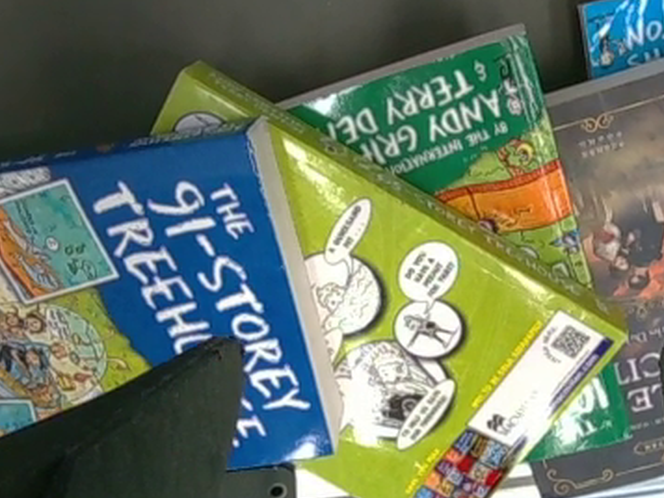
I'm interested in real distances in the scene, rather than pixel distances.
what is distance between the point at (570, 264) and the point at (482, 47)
10 cm
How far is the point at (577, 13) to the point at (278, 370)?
20 cm
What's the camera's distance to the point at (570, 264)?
29 cm
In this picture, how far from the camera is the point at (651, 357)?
33 cm
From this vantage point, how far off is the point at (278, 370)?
28 cm
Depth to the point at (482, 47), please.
26 cm
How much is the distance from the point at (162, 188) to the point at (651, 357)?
23 cm
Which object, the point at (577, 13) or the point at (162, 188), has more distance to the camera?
The point at (577, 13)
